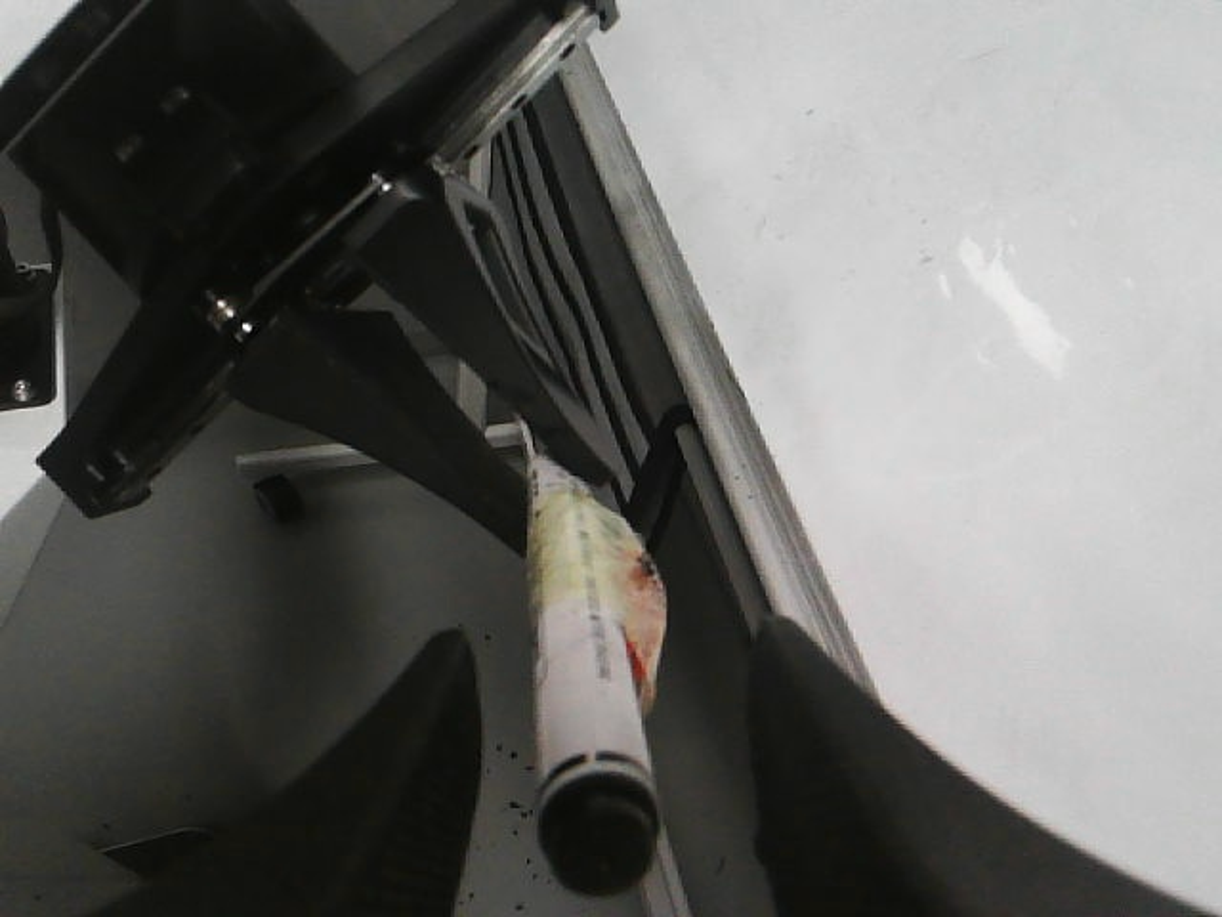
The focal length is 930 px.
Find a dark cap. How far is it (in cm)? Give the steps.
Location: (596, 828)
Edges: (539, 834), (655, 834)
Size in the image = 655 - 539 = 116 px
Real size ~ 1.3 cm
Distance from the camera = focal length * real size / size in the image = 930 * 1.3 / 116 = 10.4 cm
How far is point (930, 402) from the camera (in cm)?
28.3
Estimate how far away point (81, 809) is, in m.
1.035
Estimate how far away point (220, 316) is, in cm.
18.7
